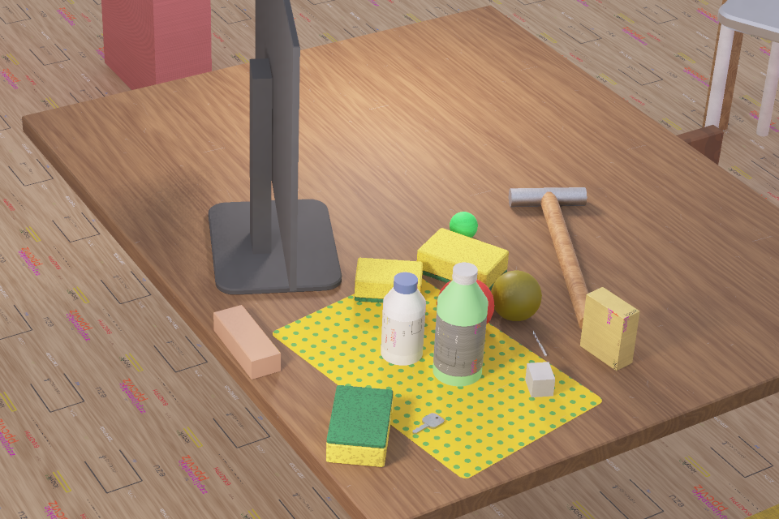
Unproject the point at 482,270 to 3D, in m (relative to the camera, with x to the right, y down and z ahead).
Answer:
(0.124, 0.015, 2.367)

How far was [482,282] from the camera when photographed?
2298mm

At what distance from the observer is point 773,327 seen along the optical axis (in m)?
2.350

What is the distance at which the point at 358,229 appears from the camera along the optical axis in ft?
8.216

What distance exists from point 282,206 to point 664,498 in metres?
1.116

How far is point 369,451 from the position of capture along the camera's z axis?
6.783ft

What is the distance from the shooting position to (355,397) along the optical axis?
6.993ft

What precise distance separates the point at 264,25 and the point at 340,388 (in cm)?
53.6

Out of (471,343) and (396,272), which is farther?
(396,272)

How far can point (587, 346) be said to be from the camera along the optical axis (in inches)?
89.98

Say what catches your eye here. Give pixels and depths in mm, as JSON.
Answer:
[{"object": "ball", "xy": [516, 295], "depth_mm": 2294}, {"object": "bottle", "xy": [403, 321], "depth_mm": 2208}]

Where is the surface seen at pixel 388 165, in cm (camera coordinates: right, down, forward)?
(-0.2, -14.0, 265.4)

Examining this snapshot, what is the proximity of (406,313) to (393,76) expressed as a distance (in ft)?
2.550

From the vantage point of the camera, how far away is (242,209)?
251.7 cm

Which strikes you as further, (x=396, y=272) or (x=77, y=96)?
(x=77, y=96)

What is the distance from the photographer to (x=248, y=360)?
220.0cm

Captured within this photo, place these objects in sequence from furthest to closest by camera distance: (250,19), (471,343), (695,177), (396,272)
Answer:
(250,19)
(695,177)
(396,272)
(471,343)

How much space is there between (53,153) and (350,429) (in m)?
0.810
